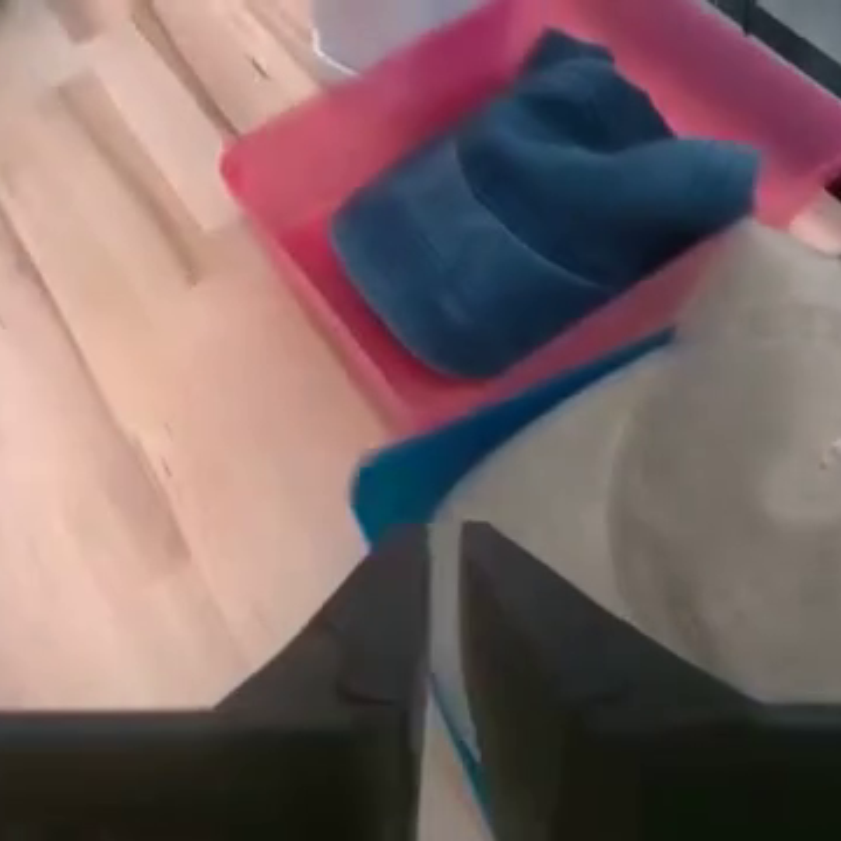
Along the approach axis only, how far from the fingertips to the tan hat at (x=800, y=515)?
10 cm.

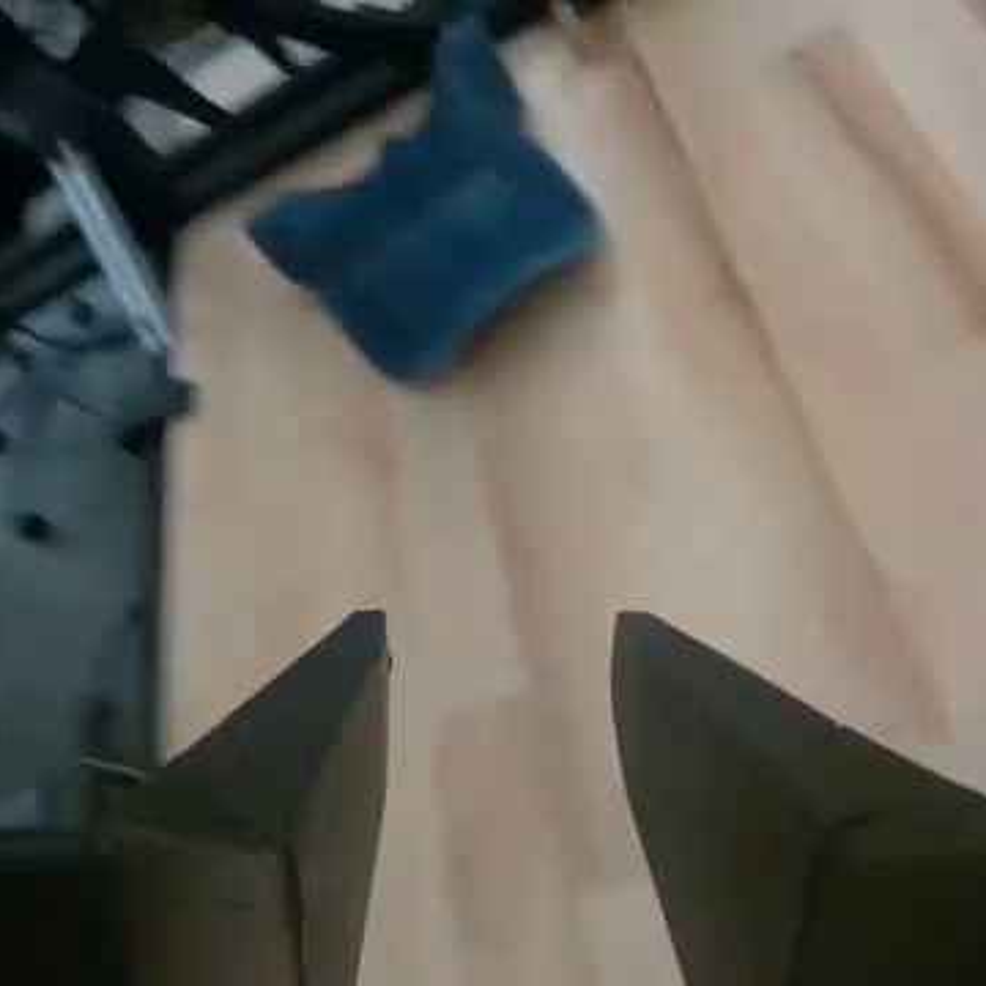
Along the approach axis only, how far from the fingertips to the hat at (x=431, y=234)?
37 cm.

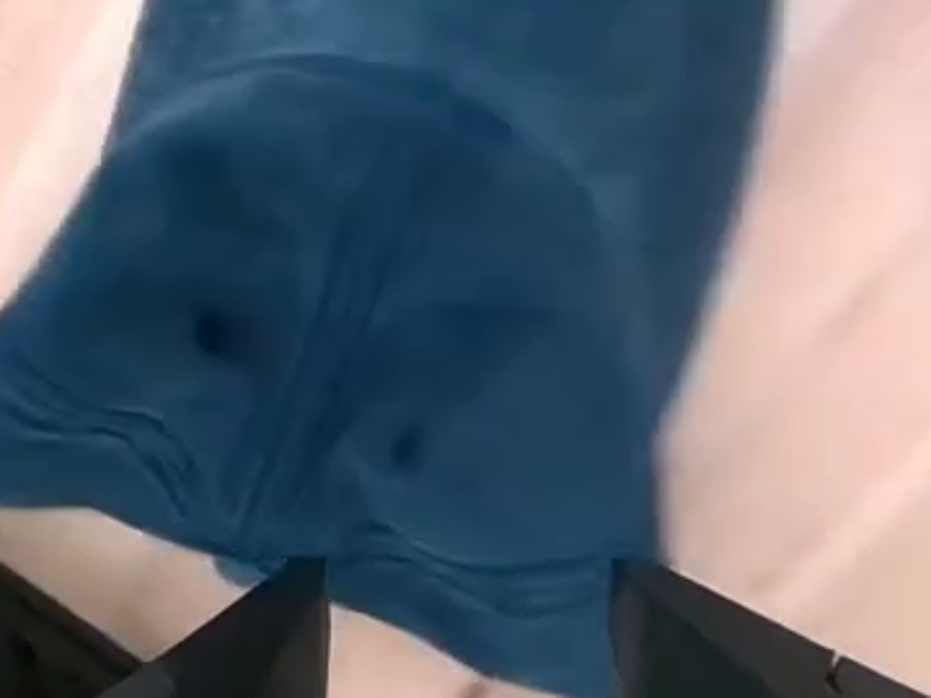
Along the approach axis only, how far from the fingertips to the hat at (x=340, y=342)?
10 cm.

